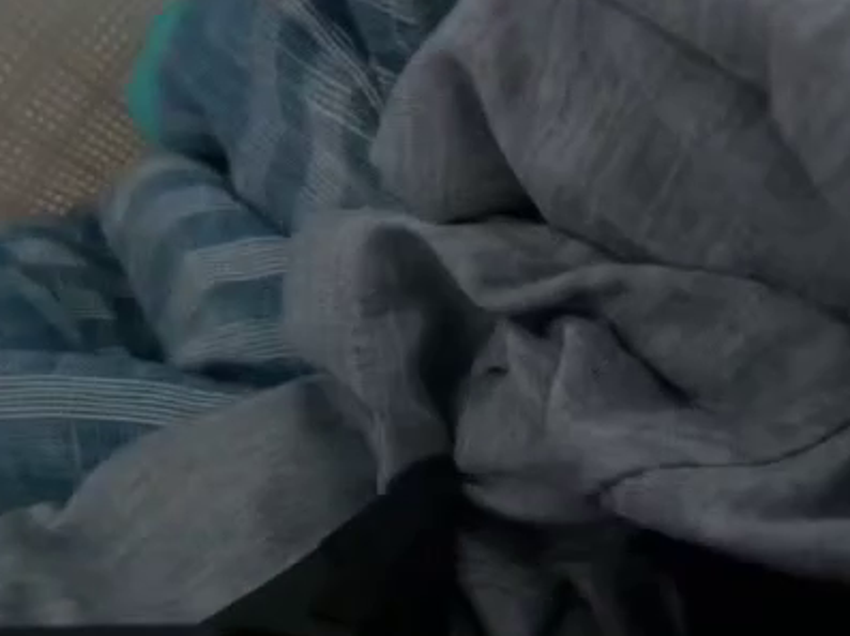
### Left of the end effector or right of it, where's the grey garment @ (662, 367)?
Right

